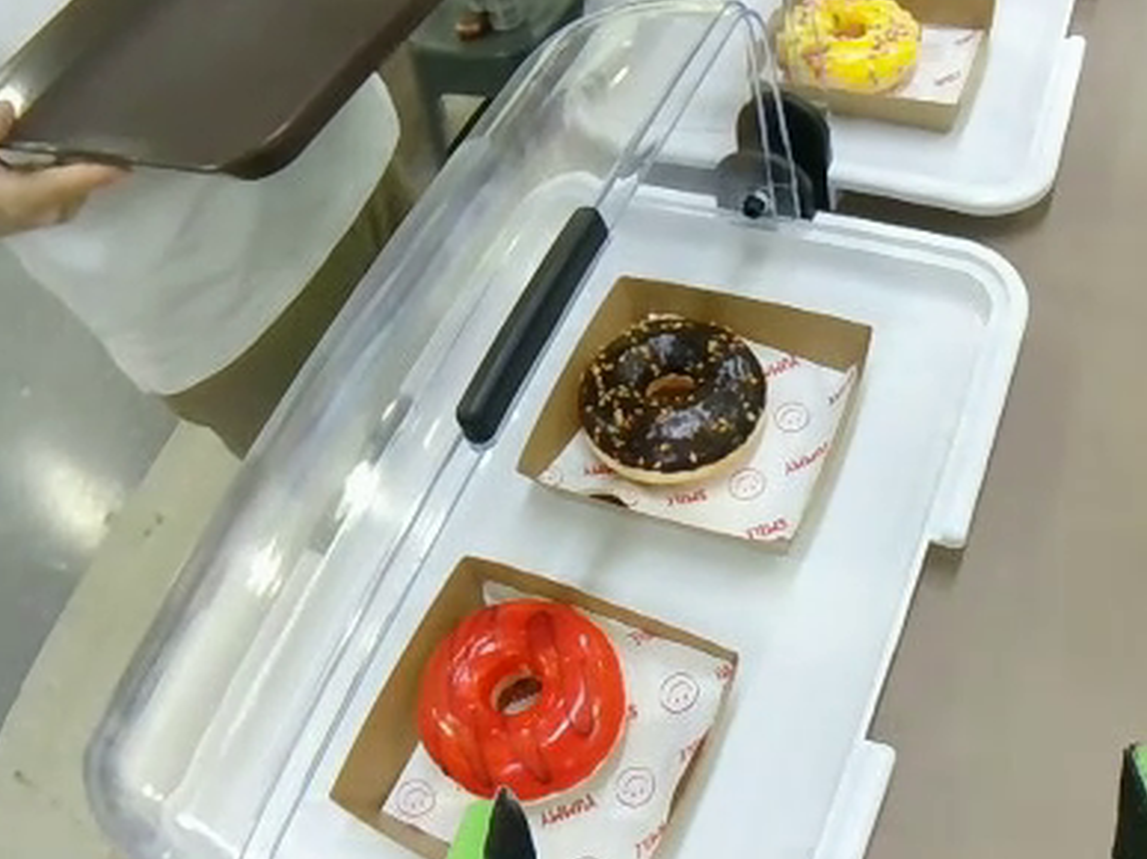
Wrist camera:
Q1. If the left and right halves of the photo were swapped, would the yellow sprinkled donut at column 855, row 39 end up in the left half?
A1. yes

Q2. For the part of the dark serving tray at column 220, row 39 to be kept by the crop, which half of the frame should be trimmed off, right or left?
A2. right

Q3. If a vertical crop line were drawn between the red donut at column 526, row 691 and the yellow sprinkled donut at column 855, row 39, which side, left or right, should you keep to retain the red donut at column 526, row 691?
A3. left

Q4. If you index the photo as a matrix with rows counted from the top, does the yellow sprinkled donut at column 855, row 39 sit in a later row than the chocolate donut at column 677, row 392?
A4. no

